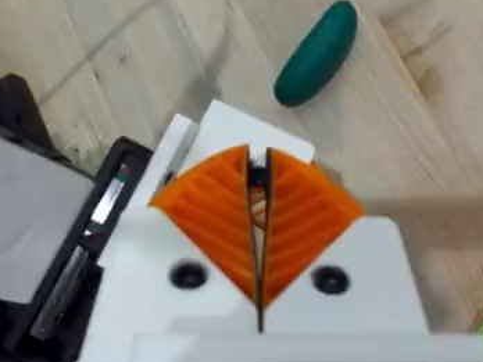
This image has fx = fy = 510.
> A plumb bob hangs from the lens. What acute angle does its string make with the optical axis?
12 degrees
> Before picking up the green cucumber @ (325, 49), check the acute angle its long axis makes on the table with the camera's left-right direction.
51 degrees
